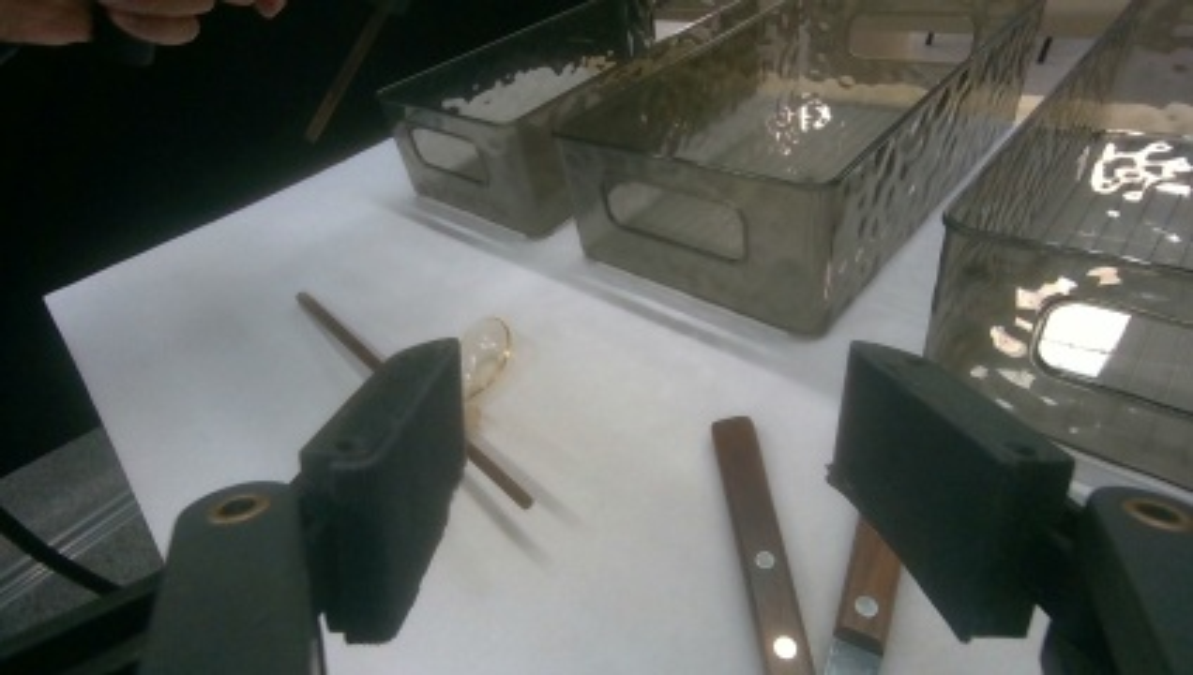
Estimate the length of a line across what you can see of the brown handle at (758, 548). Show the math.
True span: about 1.4 cm
Edges: (737, 553), (781, 543)
Apparent span = sqrt((781 - 737)^2 + (553 - 543)^2) = 45 px
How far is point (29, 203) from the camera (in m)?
0.93
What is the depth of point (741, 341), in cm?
28.1
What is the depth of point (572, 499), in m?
0.23
